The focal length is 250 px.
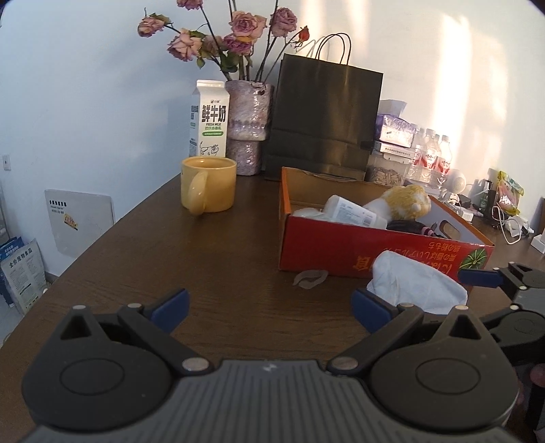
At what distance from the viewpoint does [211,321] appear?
0.213 m

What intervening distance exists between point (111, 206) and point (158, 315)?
914 mm

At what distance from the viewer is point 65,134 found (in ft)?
2.294

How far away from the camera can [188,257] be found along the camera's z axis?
0.295 m

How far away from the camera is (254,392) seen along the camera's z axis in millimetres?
48

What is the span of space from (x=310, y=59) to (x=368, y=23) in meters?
0.272

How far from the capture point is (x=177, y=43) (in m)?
0.390

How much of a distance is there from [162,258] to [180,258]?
0.075ft

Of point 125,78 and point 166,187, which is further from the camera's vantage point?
point 125,78

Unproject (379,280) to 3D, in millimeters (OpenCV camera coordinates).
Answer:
(111, 54, 239)

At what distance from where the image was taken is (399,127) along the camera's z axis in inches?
21.15

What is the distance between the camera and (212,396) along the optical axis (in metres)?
0.046

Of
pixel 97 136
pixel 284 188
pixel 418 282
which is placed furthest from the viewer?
pixel 97 136

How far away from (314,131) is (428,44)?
0.522 m

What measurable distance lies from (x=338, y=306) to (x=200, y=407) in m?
0.226

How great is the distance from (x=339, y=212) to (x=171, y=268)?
0.217m

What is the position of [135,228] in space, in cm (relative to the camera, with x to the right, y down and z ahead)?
(-19.9, 0.2, 33.6)

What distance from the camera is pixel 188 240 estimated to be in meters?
0.330

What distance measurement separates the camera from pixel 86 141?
2.339ft

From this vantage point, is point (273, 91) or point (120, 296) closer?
point (120, 296)

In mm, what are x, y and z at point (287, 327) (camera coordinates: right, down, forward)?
(15, 91, 217)

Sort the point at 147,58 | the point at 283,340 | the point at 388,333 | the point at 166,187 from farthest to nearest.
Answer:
the point at 147,58, the point at 166,187, the point at 283,340, the point at 388,333

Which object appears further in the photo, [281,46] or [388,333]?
[281,46]
